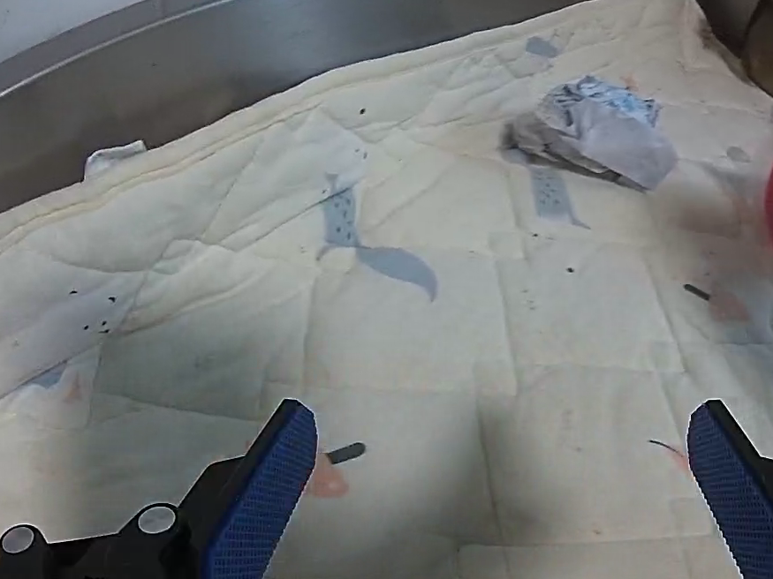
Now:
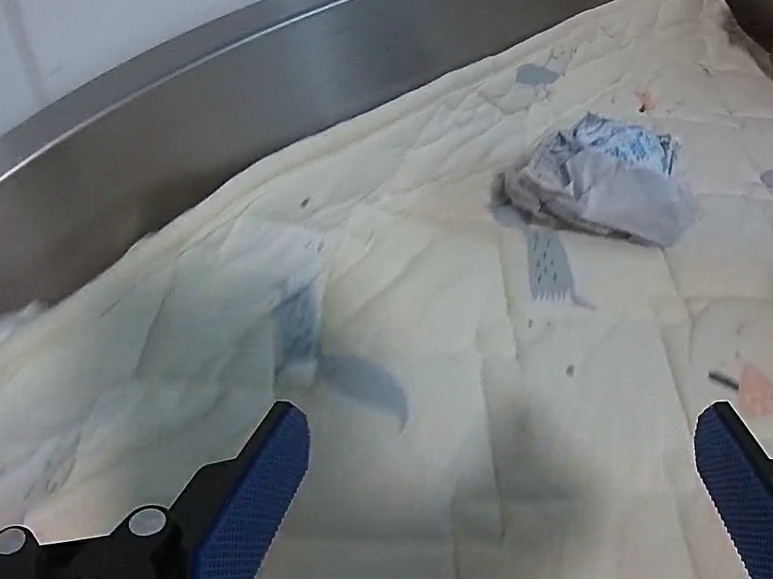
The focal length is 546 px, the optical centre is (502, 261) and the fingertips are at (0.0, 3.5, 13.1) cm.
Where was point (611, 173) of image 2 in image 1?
[606, 119]
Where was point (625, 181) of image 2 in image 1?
[617, 126]
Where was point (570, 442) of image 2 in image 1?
[572, 322]
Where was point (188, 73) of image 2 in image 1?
out of view
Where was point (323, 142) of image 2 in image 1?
[376, 67]
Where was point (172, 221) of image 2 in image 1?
[260, 101]
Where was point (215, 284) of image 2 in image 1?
[286, 162]
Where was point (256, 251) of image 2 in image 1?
[320, 143]
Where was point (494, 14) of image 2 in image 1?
out of view
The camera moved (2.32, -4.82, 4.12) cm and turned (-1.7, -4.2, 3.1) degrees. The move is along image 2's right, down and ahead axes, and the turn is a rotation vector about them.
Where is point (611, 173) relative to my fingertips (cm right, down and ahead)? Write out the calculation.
Same point in image 1: (606, 119)
Lens distortion: small
Without the rotation = (606, 119) rotated by (1.7, 4.2, -3.1) degrees = (641, 92)
Shift in y = 92 − 173 = -81 px
Pixels from centre = 92 − 261 = -169 px
Depth = (focal length × move down − pixels from centre × move ahead) ÷ shift = (546 × (-4.82) − (-169) × 4.12) ÷ (-81) = (-2631.72 − (-696.28)) ÷ (-81) = -1935.44 ÷ (-81) = 23.9 cm
Right of the camera = (x − centre x) × depth ÷ focal length = (611 − 502) × 23.9 ÷ 546 = 4.8 cm
Down from the camera = (y − centre y) × depth ÷ focal length = (173 − 261) × 23.9 ÷ 546 = -3.9 cm
Offset = (right, down, depth) − fingertips = (4.8, -3.9, 23.9) − (0.0, 3.5, 13.1) = (4.8, -7.4, 10.8) cm
Between the fingers? no
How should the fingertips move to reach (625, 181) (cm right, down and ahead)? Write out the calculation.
Same point in image 1: (617, 126)
Lens distortion: small
Without the rotation = (617, 126) rotated by (1.7, 4.2, -3.1) degrees = (652, 99)
Shift in y = 99 − 181 = -82 px
Pixels from centre = 99 − 261 = -162 px
Depth = (focal length × move down − pixels from centre × move ahead) ÷ shift = (546 × (-4.82) − (-162) × 4.12) ÷ (-82) = (-2631.72 − (-667.44)) ÷ (-82) = -1964.28 ÷ (-82) = 24.0 cm
Right of the camera ≈ 5.5 cm
Down from the camera ≈ -3.6 cm
Offset = (right, down, depth) − fingertips = (5.5, -3.6, 24.0) − (0.0, 3.5, 13.1) = (5.5, -7.1, 10.9) cm
Between the fingers? no
